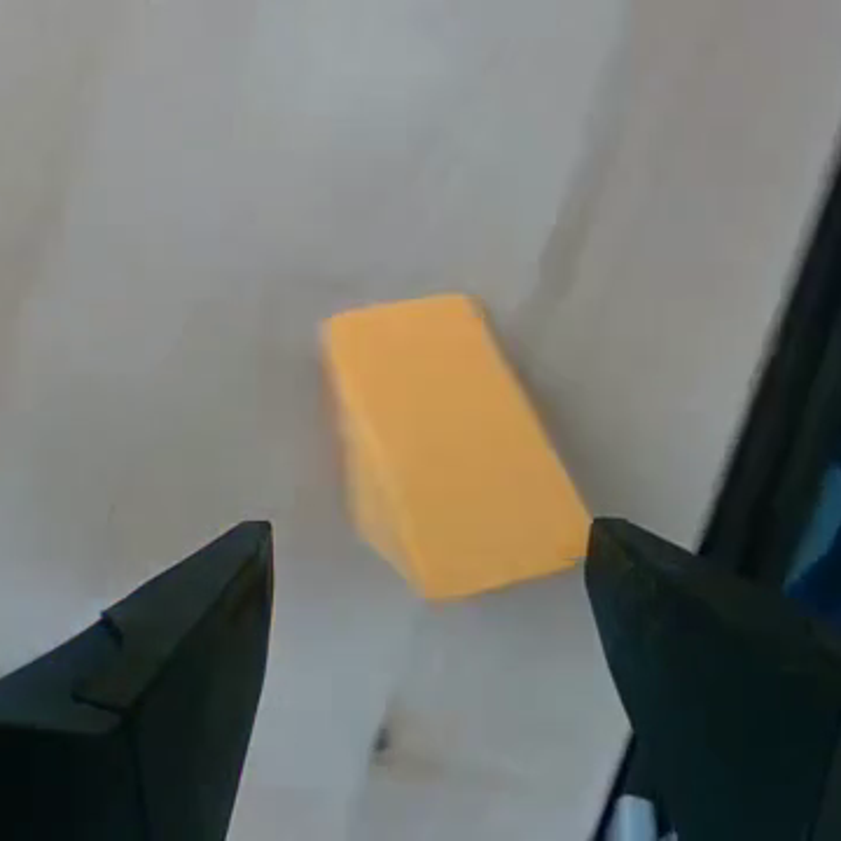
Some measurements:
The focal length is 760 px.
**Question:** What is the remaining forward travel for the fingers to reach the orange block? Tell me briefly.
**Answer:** About 1.8cm.

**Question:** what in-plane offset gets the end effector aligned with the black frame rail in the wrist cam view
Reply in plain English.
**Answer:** Needs 8.5cm right and 1.7cm up to point at the black frame rail.

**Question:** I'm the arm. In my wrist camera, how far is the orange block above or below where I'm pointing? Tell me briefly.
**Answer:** 1.1cm up in the tool frame.

